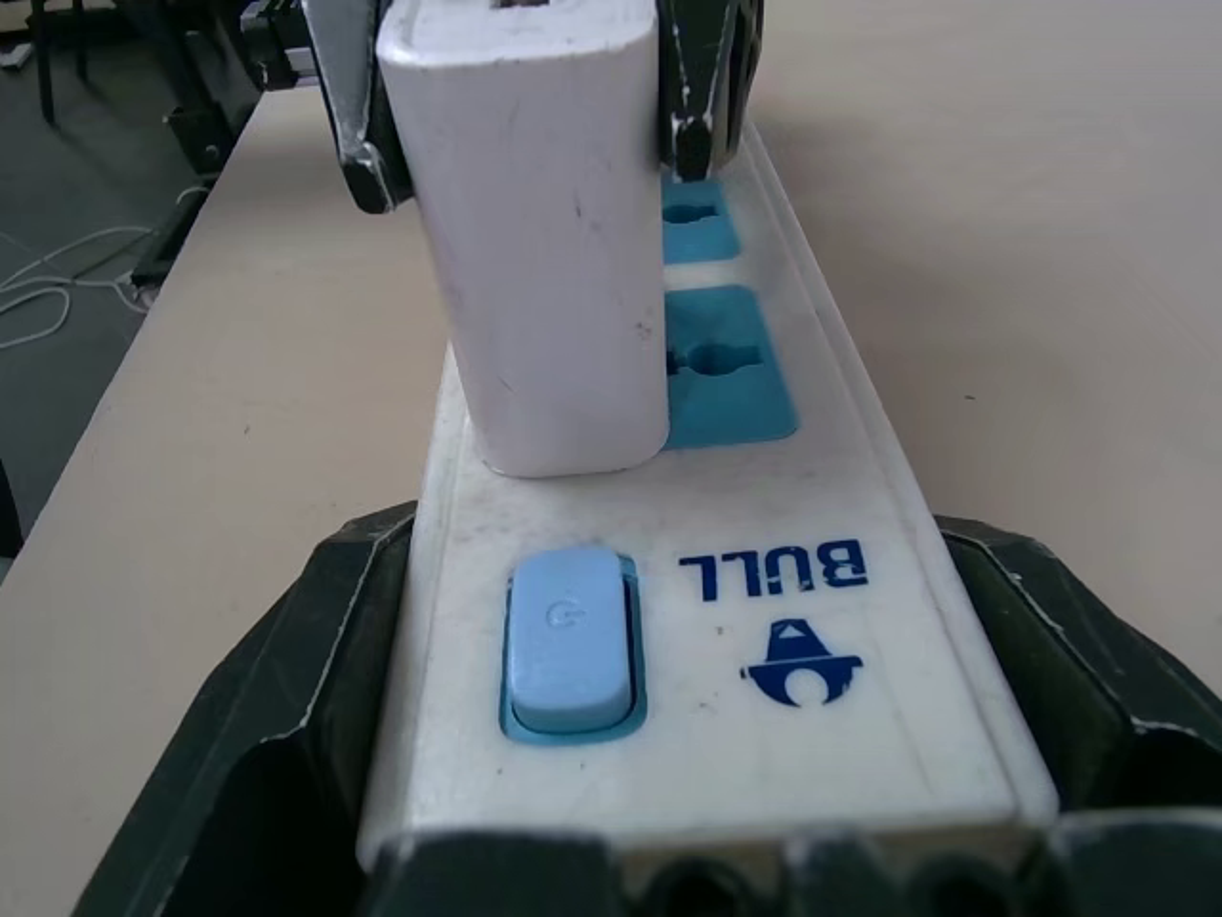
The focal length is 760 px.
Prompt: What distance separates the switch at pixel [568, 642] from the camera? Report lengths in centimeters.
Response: 6.6 cm

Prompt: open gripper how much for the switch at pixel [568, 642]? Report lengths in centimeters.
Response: 1.2 cm

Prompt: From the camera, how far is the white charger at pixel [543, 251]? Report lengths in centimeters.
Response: 6.9 cm

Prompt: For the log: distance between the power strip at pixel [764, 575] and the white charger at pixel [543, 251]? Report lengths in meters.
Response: 0.037 m

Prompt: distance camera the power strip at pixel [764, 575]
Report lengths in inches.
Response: 2.9 in

